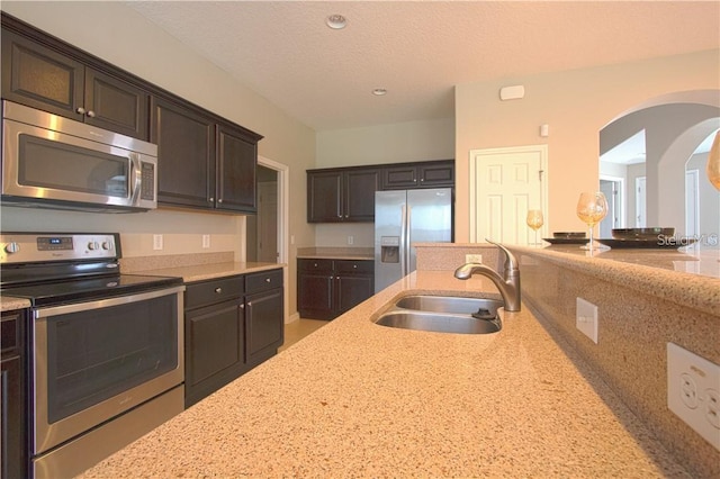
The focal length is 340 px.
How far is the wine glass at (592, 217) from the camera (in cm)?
136.6
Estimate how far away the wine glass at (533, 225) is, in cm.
197.6
